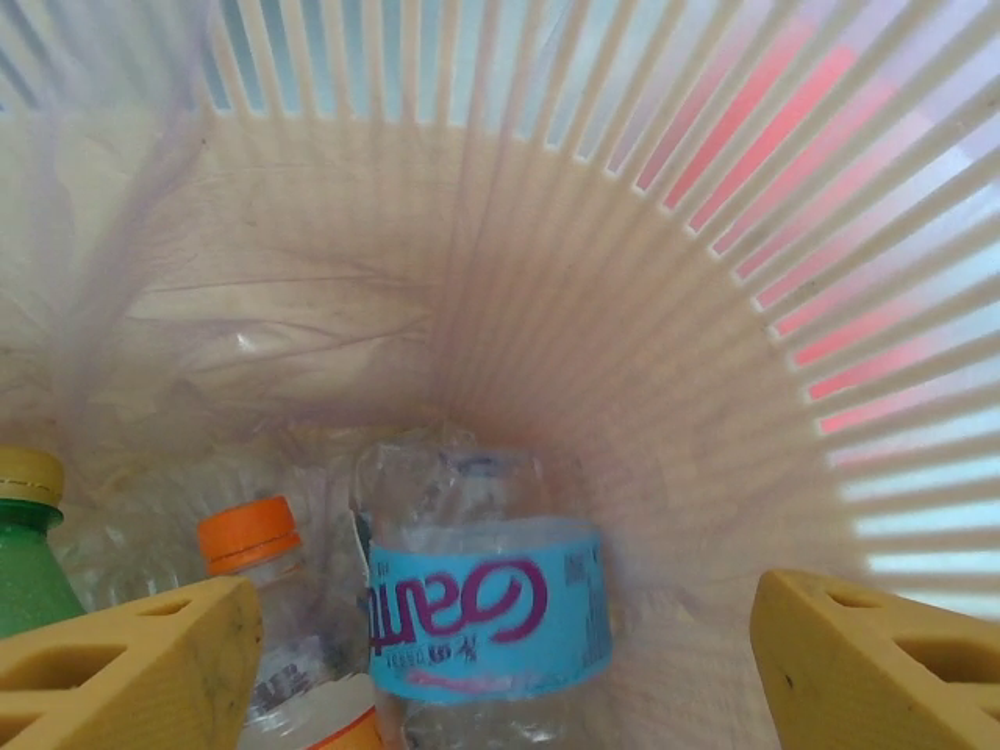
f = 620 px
| Image vertical correction to aim the gripper at the blue label | down |
| the yellow cap seen at (28,472) lateral offset from jaws (inches) | 5.5 left |
| the orange cap seen at (244,535) sideways correction (inches) | 3.3 left |
